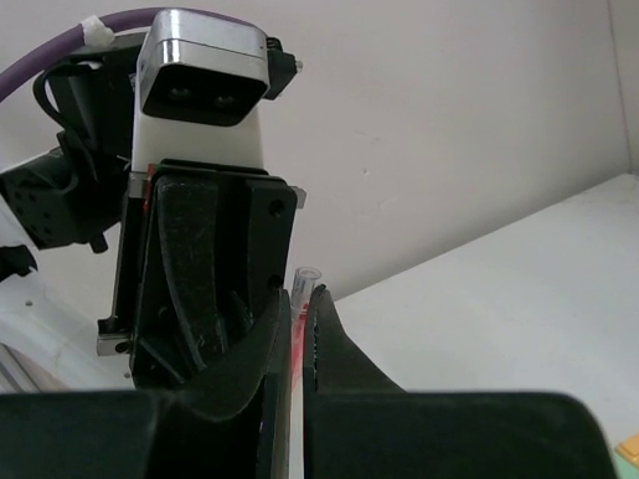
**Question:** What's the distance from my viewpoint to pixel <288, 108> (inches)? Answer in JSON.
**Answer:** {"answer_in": 27.3}

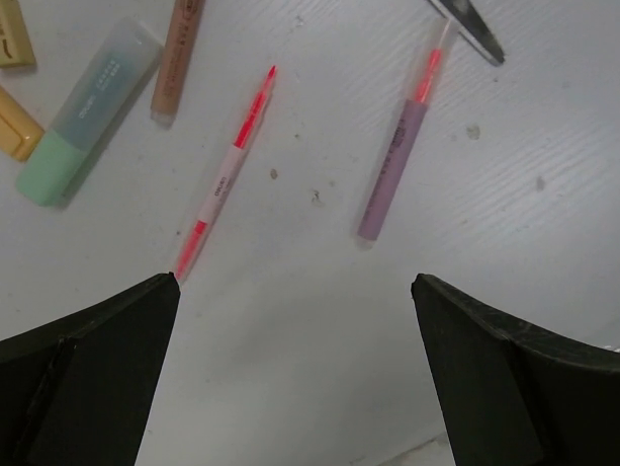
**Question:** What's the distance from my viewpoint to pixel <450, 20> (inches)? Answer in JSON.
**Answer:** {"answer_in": 7.4}

